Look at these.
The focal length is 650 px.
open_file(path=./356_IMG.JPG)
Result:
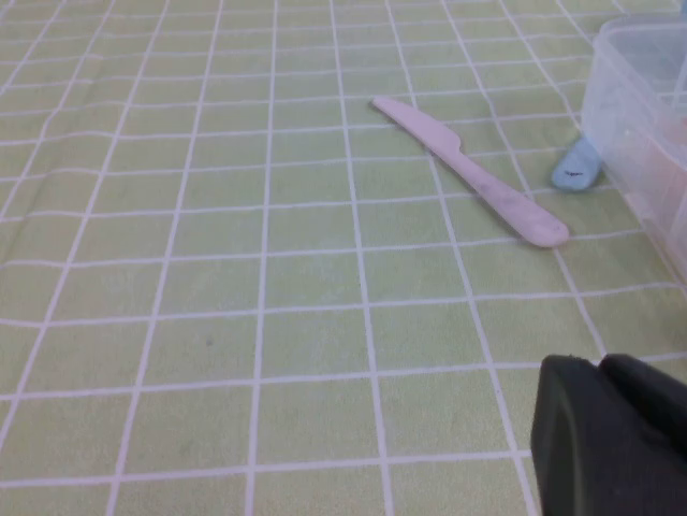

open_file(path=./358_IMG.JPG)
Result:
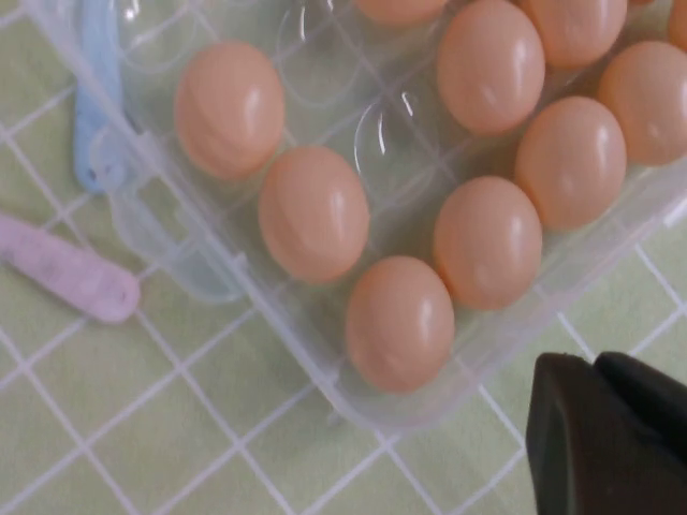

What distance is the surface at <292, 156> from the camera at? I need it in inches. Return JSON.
{"estimate_in": 10.3}
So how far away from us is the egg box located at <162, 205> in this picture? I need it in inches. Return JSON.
{"estimate_in": 11.3}
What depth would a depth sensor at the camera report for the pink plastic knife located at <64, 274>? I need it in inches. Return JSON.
{"estimate_in": 10.9}
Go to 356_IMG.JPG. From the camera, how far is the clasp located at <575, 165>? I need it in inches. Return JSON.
{"estimate_in": 14.2}
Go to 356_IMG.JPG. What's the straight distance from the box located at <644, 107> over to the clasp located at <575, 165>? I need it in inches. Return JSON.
{"estimate_in": 2.4}
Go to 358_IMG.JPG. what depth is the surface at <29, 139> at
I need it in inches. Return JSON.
{"estimate_in": 11.3}
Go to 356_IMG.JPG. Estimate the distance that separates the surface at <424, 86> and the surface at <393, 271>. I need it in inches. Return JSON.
{"estimate_in": 7.4}
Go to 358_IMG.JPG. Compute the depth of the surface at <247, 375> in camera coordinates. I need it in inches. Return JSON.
{"estimate_in": 11.2}
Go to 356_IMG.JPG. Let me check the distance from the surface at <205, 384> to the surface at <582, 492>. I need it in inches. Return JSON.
{"estimate_in": 8.5}
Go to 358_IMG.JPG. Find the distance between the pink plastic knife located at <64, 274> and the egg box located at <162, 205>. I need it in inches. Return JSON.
{"estimate_in": 1.9}
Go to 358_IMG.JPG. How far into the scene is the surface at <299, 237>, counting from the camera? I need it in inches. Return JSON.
{"estimate_in": 9.8}
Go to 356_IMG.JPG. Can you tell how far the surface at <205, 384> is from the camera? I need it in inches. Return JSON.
{"estimate_in": 10.7}
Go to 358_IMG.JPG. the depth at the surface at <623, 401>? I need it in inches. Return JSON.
{"estimate_in": 3.8}
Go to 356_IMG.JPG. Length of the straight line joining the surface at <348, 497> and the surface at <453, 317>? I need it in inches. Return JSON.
{"estimate_in": 3.8}
